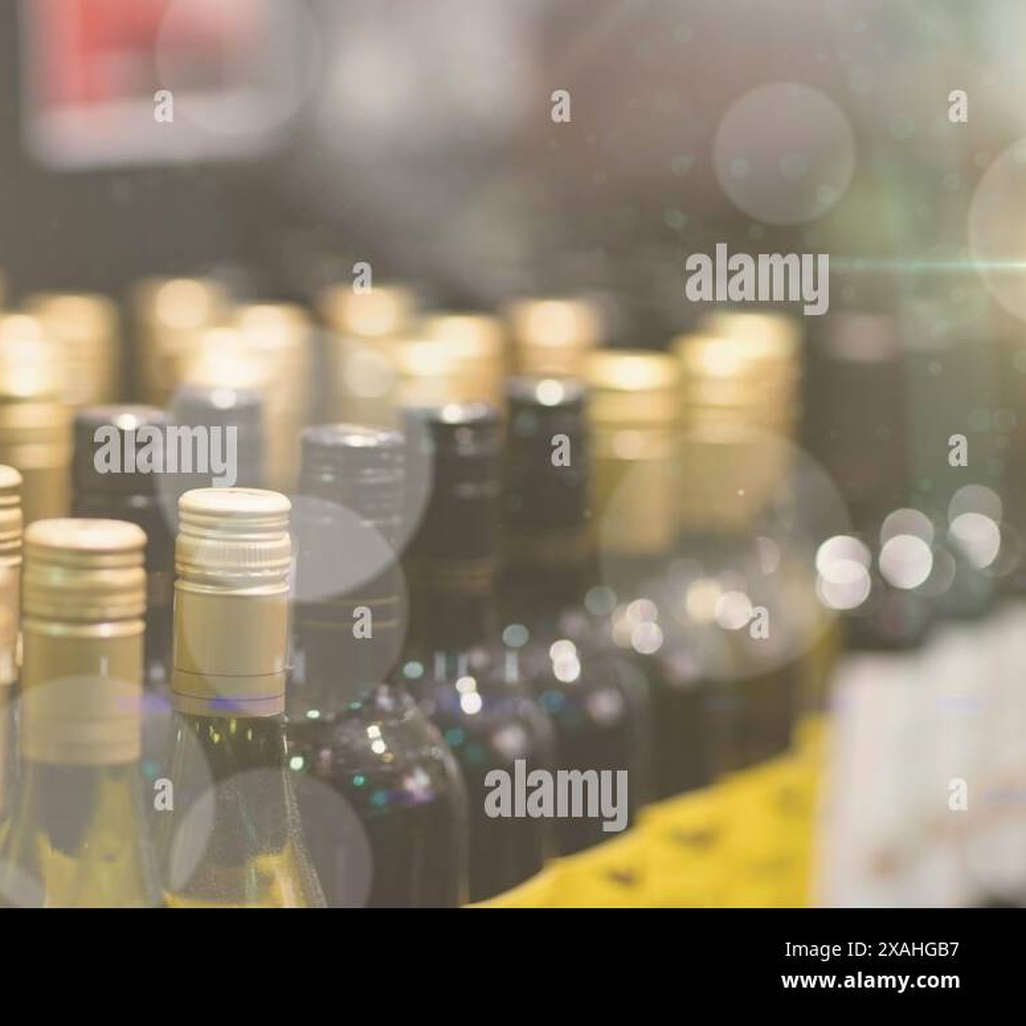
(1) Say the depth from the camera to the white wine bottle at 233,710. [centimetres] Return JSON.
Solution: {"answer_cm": 65}
